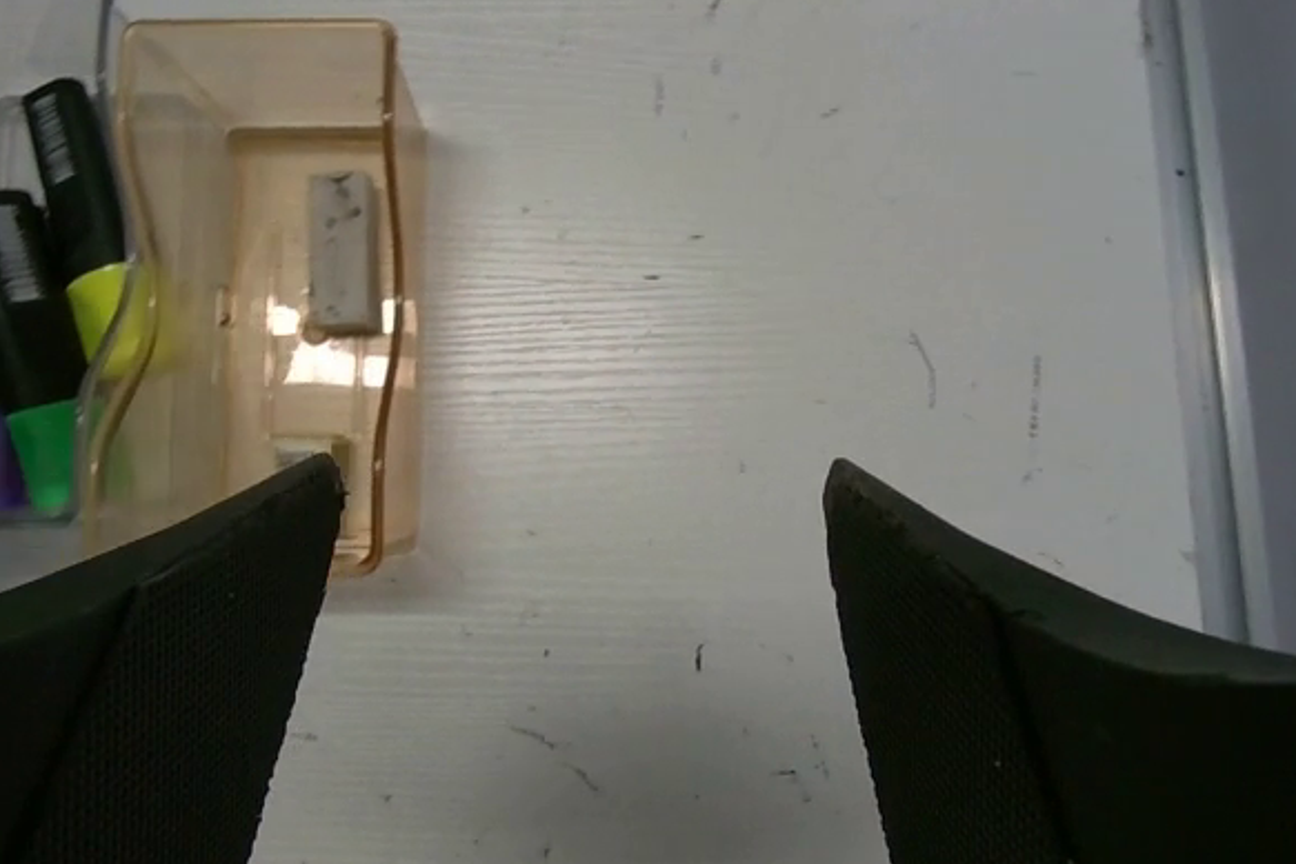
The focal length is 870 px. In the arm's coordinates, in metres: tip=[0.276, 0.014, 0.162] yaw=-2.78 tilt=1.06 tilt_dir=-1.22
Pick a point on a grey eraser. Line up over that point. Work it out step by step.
Grey eraser: pixel (343, 252)
Spot straight below the gripper: (595, 505)
Offset right in the image ≈ -0.086 m
Offset up in the image ≈ 0.084 m
Image right, in the arm's axes = (cos(yaw), sin(yaw)) = (cos(-2.78), sin(-2.78)) = (-0.935, -0.354)
Image up, in the arm's axes = (-sin(yaw), cos(yaw)) = (0.354, -0.935)
Move = offset right × image right + offset up × image up = -0.086 × (-0.935, -0.354) + 0.084 × (0.354, -0.935) = (0.110, -0.048) m
Goal = tip + move = (0.276, 0.014) + (0.110, -0.048) = (0.386, -0.034) m
Distance to move = √(0.110² + (-0.048)²) = 0.120 m
Already lined up (within 0.02 m)? 0.120 ≥ 0.02, so no
